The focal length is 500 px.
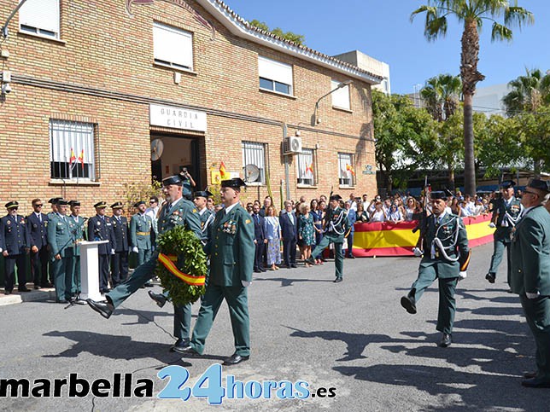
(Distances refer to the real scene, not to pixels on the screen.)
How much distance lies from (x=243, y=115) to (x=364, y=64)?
112 feet

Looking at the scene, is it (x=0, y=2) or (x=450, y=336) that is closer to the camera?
(x=450, y=336)

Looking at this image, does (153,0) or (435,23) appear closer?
(153,0)

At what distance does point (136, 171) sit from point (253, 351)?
975 cm

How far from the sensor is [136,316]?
7.97m

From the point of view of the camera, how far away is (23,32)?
12239 mm

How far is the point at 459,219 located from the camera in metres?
6.35

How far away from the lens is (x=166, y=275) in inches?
229

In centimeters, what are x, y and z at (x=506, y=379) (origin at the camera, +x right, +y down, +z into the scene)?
(221, 166, 476)

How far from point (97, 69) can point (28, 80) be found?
6.65 ft

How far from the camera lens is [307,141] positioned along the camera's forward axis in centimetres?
2075

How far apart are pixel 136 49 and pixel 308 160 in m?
8.63

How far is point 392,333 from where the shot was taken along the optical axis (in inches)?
255

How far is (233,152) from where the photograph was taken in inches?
693

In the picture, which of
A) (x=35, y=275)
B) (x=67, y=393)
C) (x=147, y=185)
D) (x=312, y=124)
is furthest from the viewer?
(x=312, y=124)

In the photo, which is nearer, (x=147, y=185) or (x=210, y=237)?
(x=210, y=237)

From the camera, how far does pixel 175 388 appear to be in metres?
4.76

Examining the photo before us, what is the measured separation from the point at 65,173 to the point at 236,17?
27.3 ft

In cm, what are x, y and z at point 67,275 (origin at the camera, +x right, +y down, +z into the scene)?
(-416, 140, 1004)

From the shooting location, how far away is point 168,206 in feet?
20.4

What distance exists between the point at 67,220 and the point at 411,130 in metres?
24.2

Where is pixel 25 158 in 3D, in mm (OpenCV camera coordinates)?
(-5994, -1148, 12058)

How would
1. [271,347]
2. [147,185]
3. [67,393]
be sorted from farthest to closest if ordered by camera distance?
[147,185] → [271,347] → [67,393]
